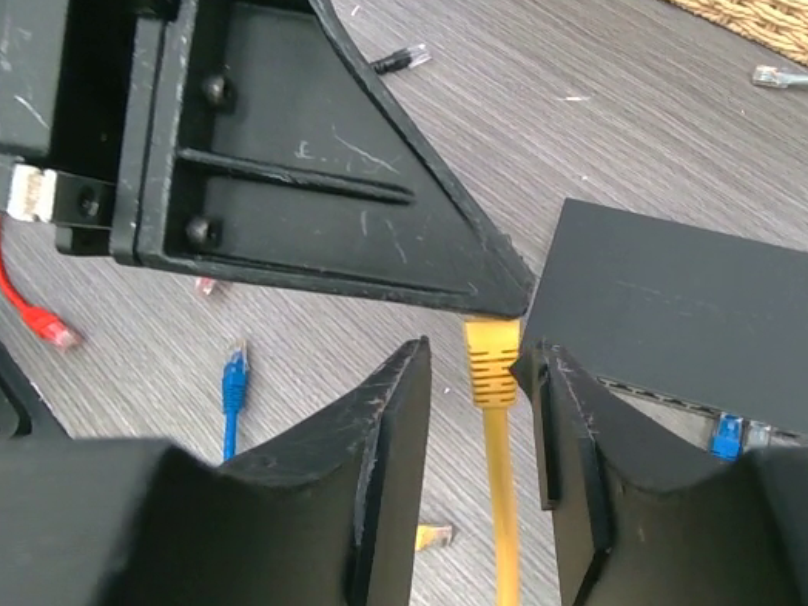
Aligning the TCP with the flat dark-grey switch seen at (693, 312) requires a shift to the right.
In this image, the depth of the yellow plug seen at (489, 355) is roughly 14.9 cm.
